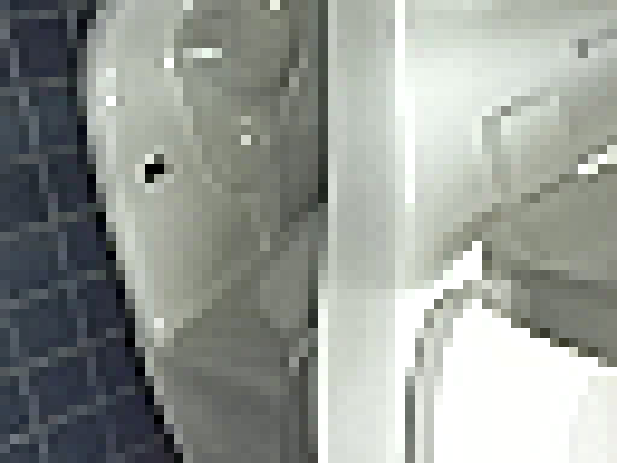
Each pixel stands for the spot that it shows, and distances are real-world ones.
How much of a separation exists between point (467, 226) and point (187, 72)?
42.6 cm

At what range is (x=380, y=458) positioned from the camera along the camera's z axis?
0.350 metres

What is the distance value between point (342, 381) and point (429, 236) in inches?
2.70

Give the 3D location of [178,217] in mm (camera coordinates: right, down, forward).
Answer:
(-108, -12, 730)

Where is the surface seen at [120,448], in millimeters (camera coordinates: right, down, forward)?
(-158, 183, 747)

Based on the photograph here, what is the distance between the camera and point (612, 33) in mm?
394

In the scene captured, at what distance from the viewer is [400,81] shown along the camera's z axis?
0.331 meters

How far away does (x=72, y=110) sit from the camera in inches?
27.55

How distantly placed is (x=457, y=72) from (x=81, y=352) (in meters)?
0.475

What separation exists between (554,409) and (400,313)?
0.289 ft

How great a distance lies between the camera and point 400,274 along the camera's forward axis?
0.339 m

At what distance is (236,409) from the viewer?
0.656m

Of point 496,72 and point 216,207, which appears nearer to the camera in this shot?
point 496,72

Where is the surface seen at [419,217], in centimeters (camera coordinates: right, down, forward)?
(4.4, -0.6, 33.7)

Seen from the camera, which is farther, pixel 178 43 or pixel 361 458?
pixel 178 43

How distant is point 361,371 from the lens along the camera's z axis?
0.348 metres

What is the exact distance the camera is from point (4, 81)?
2.202ft

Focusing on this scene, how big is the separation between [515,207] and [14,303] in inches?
18.06

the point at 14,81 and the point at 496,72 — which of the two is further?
the point at 14,81

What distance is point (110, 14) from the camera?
695mm

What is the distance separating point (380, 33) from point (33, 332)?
18.37 inches
